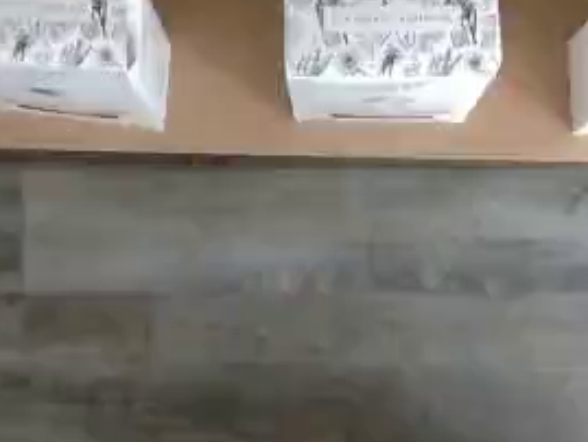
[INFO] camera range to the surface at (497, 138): 90.8 centimetres
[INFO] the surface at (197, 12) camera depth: 91.6 centimetres
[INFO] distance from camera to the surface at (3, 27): 73.8 centimetres
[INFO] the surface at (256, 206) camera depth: 99.2 centimetres
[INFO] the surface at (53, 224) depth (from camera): 99.5 centimetres
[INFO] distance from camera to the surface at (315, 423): 97.9 centimetres
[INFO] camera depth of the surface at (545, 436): 97.4 centimetres
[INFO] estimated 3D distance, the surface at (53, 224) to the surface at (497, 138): 33.7 centimetres
